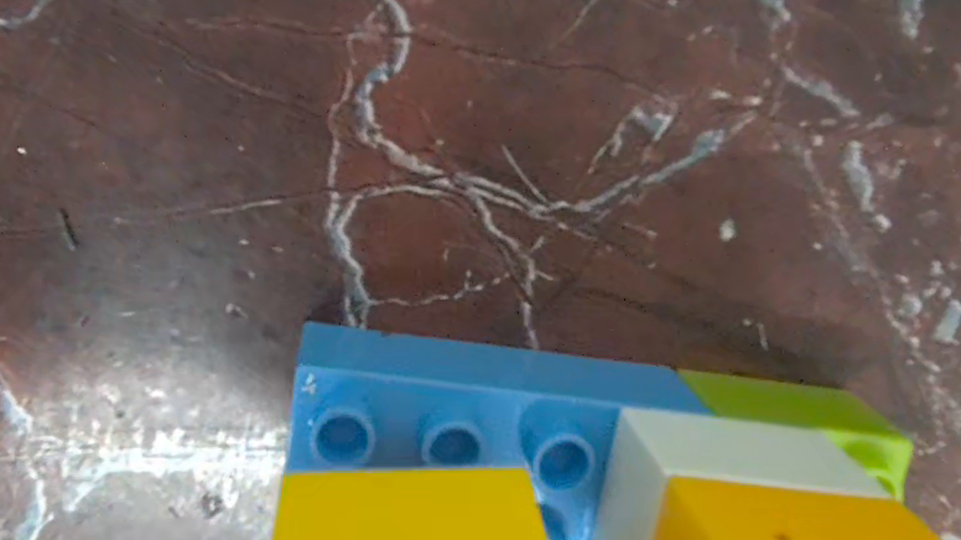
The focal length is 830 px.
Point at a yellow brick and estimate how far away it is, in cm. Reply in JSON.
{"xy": [362, 525], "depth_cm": 9.8}
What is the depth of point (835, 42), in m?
0.13
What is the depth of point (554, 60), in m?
0.13
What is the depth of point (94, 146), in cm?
12.9
